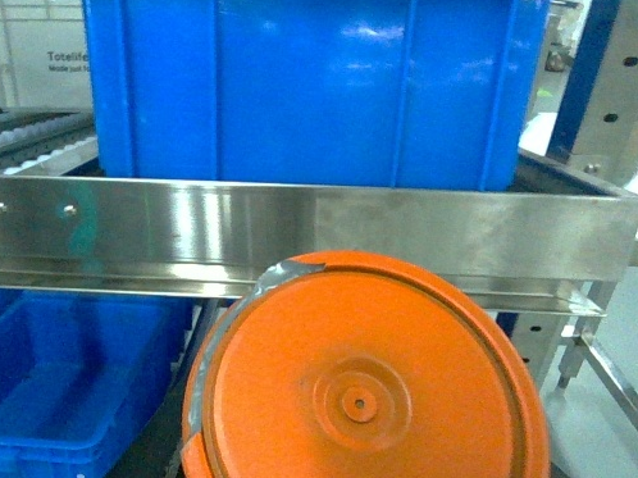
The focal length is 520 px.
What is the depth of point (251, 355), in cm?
6.6
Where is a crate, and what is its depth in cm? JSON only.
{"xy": [299, 65], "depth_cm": 35.8}
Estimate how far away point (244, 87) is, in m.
0.367
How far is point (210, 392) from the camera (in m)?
0.066
